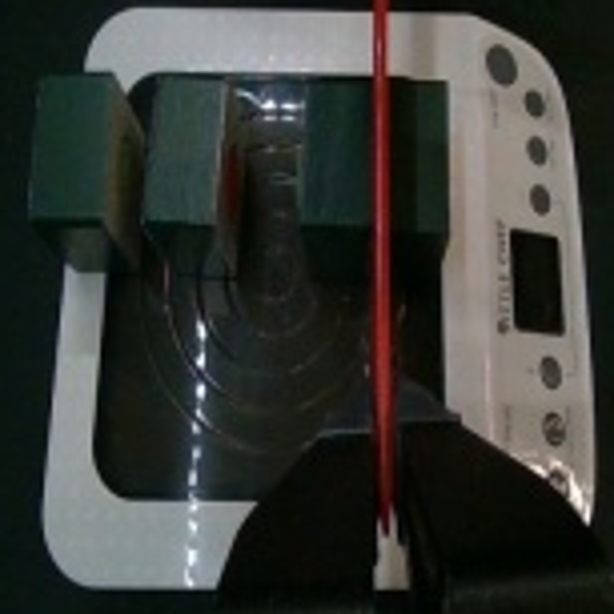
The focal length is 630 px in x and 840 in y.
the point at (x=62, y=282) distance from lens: 25.4 cm
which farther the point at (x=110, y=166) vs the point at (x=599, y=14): the point at (x=599, y=14)
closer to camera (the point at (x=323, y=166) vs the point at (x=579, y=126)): the point at (x=323, y=166)
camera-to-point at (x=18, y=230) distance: 25.9 cm
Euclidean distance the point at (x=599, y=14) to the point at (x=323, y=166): 16.0 cm
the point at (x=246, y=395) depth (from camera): 22.4 cm
